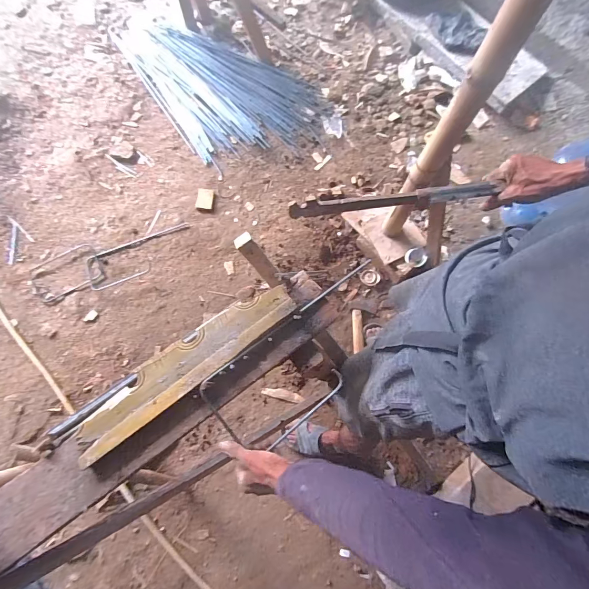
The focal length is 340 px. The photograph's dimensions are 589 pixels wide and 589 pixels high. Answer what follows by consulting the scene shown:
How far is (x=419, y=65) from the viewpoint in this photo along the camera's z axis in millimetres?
1890

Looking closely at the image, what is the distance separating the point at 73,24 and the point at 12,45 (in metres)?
0.358

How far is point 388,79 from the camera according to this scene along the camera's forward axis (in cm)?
188.3

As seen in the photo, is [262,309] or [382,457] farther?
[382,457]

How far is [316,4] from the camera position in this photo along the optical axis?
6.555 ft

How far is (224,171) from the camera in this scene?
1.630m

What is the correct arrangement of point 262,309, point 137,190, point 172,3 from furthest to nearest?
point 172,3 > point 137,190 > point 262,309

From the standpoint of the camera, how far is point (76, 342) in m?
1.406

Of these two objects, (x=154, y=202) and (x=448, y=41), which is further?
(x=448, y=41)

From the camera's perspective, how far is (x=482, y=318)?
364mm

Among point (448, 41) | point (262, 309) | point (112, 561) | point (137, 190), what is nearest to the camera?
point (262, 309)

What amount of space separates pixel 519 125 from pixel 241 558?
244.5 cm

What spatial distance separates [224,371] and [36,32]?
2549 mm

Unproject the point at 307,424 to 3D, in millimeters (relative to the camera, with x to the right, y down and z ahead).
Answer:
(50, 510, 1333)

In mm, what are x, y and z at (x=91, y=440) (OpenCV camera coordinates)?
(-349, 251, 585)

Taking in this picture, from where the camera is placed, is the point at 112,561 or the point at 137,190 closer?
the point at 112,561

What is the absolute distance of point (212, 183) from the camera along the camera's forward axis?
1602 mm

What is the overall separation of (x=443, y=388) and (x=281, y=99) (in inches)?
69.10

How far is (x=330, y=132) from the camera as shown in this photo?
172.3 centimetres

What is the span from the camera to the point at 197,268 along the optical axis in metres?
1.461

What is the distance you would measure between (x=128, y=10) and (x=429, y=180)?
2.156 meters

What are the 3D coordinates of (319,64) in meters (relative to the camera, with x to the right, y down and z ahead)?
(0.137, -1.263, 1.872)

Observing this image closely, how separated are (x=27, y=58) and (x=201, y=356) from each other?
2299 millimetres
